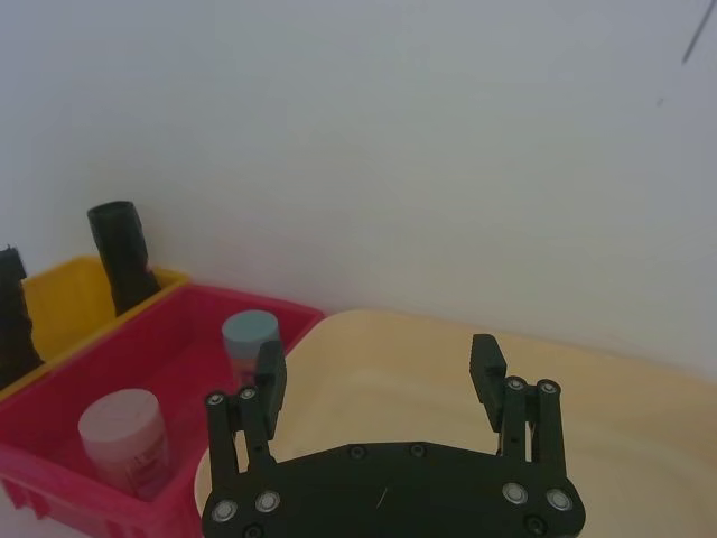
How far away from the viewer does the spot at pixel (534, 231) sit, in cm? 35.3 centimeters
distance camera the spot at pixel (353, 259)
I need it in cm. 43.8 centimeters
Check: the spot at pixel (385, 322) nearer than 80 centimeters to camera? Yes
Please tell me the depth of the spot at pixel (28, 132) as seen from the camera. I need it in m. 0.527 meters
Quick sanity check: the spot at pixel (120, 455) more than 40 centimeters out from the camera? No
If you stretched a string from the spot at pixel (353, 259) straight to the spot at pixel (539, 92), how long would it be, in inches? 8.6 inches
